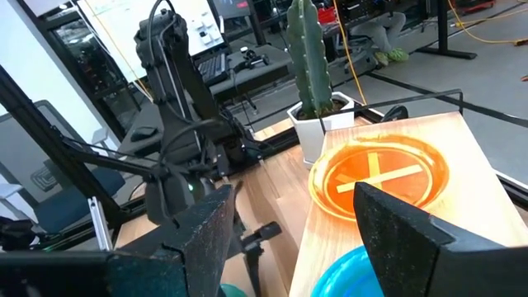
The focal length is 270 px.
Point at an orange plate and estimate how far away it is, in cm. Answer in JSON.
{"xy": [391, 161], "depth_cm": 34.5}
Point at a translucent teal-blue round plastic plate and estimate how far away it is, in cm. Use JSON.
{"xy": [349, 280], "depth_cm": 22.5}
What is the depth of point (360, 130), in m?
0.43
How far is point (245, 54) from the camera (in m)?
1.27
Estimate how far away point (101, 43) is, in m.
3.09
